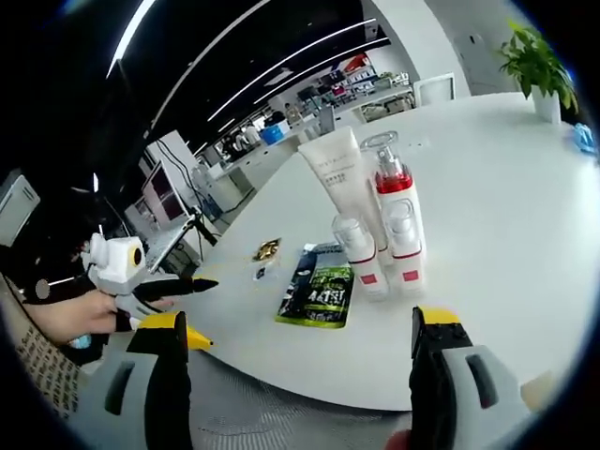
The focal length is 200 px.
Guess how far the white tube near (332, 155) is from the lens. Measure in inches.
7.3

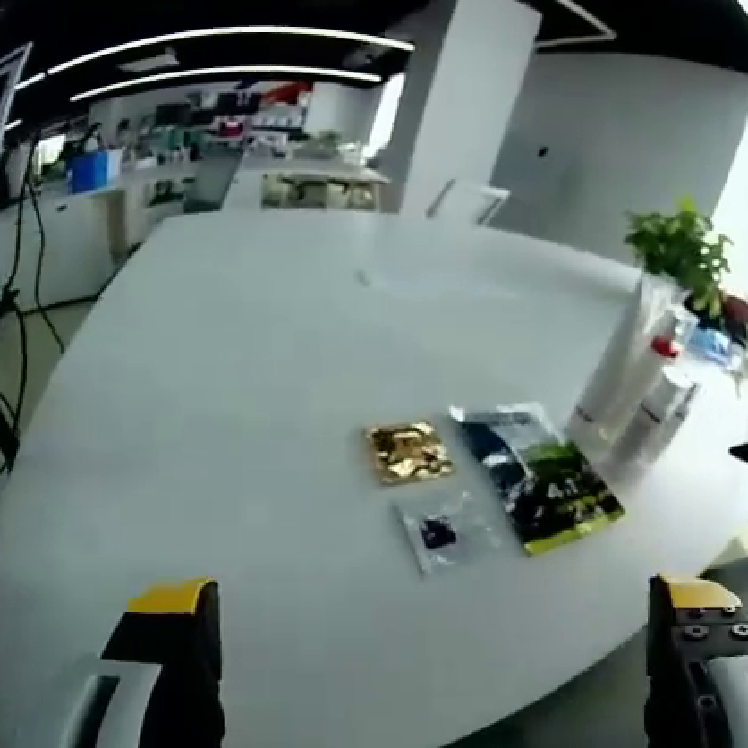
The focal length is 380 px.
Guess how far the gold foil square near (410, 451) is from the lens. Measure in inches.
12.4

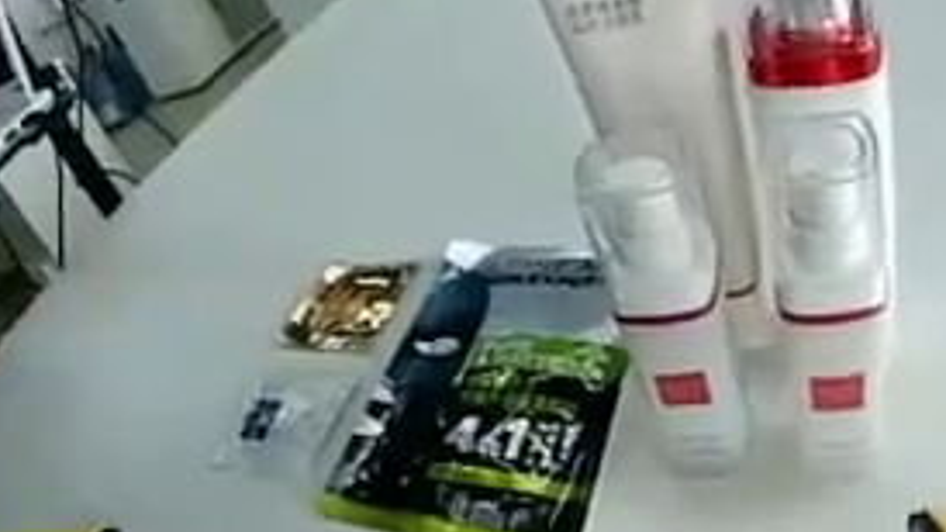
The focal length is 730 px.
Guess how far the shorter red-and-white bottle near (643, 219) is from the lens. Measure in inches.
6.6

